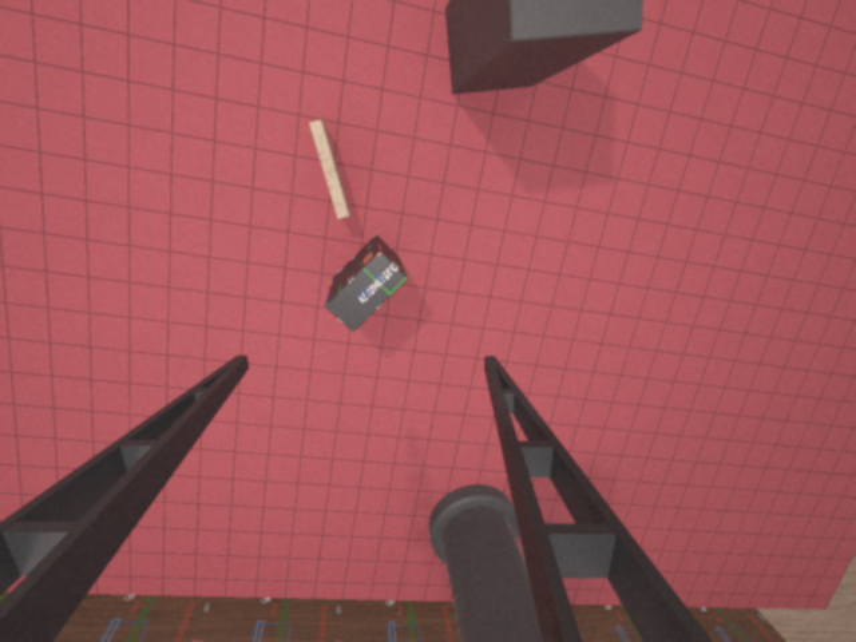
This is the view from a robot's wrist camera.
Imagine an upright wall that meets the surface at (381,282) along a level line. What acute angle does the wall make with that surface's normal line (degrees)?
0°
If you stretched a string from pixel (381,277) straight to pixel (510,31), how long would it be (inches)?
6 inches
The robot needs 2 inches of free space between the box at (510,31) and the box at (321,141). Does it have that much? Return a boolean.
true
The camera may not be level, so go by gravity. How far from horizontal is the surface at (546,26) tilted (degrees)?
0°
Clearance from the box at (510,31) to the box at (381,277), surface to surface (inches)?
5 inches
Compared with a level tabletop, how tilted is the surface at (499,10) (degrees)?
90°
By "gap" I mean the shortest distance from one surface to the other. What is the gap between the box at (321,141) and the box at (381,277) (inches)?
1 inch
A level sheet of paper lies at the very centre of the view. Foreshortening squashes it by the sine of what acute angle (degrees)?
71°
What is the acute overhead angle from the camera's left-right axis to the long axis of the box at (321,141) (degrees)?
76°
